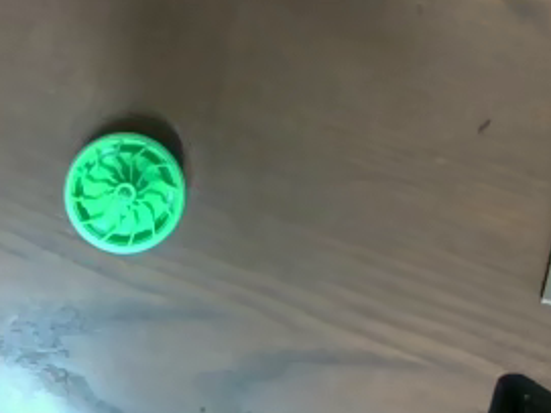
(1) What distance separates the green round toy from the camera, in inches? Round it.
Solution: 11 inches
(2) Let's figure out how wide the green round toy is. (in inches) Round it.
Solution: 2 inches
